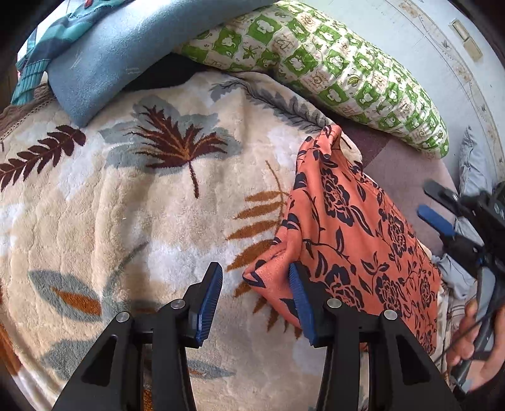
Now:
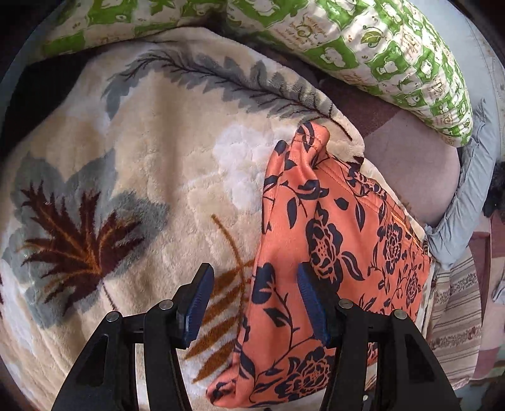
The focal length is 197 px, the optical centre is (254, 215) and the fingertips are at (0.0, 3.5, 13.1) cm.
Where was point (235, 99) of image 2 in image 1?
[279, 116]
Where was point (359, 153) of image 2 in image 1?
[357, 159]
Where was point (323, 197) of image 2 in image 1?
[333, 168]
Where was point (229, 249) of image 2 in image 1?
[274, 180]
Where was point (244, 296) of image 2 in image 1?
[282, 211]
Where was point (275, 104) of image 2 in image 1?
[302, 124]
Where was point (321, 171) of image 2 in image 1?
[333, 154]
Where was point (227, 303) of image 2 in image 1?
[270, 210]
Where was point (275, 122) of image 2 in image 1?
[302, 133]
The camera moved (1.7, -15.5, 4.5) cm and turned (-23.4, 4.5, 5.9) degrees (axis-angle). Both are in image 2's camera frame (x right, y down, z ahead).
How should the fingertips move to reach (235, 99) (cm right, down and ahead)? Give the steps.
Same point in image 1: (279, 116)
Lens distortion: noticeable, but triangulation still works here
Without the rotation = (279, 116) rotated by (23.4, -4.5, -5.9) degrees = (250, -21)
Shift in y = -21 - 99 = -120 px
Pixels from centre = -21 - 215 = -236 px
Depth = (focal length * move down - pixels from centre * move ahead) / shift = (197 * (-15.5) - (-236) * 4.5) / (-120) = (-3053.5 - (-1062)) / (-120) = -1991.5 / (-120) = 16.6 cm
Right of the camera ≈ -1.8 cm
Down from the camera ≈ -11.3 cm
From the fingertips = (right, down, depth) - fingertips = (-1.8, -11.3, 16.6) - (0.0, 3.5, 13.1) = (-1.8, -14.8, 3.5) cm
If I closed now, would that point be between the fingertips? no
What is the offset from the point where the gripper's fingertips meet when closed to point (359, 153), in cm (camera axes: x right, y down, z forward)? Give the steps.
Same point in image 1: (357, 159)
Lens distortion: noticeable, but triangulation still works here
Without the rotation = (357, 159) rotated by (23.4, -4.5, -5.9) degrees = (348, 46)
Shift in y = 46 - 153 = -107 px
Pixels from centre = 46 - 215 = -169 px
Depth = (focal length * move down - pixels from centre * move ahead) / shift = (197 * (-15.5) - (-169) * 4.5) / (-107) = (-3053.5 - (-760.5)) / (-107) = -2293 / (-107) = 21.4 cm
Right of the camera ≈ 13.3 cm
Down from the camera ≈ -7.9 cm
From the fingertips = (right, down, depth) - fingertips = (13.3, -7.9, 21.4) - (0.0, 3.5, 13.1) = (13.3, -11.4, 8.3) cm
If I closed now, would that point be between the fingertips? no
